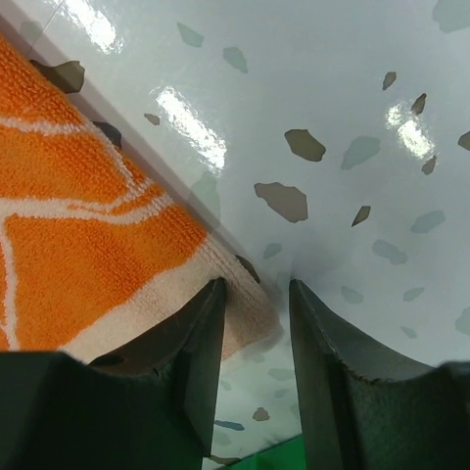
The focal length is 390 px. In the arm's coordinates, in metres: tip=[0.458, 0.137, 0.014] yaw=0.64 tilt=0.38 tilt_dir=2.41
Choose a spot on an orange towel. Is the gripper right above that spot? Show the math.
Orange towel: at (70, 254)
Where the gripper would land: (256, 286)
Offset right in the picture ≈ -0.067 m
Offset up in the picture ≈ 0.017 m
Picture right, in the arm's axes = (cos(yaw), sin(yaw)) = (cos(0.64), sin(0.64)) = (0.802, 0.597)
Picture up, in the arm's axes = (-sin(yaw), cos(yaw)) = (-0.597, 0.802)
Move = offset right × picture right + offset up × picture up = -0.067 × (0.802, 0.597) + 0.017 × (-0.597, 0.802) = (-0.064, -0.026) m
New position = tip + move = (0.458, 0.137) + (-0.064, -0.026) = (0.394, 0.111) m
Length of the move = √((-0.064)² + (-0.026)²) = 0.069 m
Lined up (within 0.02 m)? 0.069 ≥ 0.02, so no
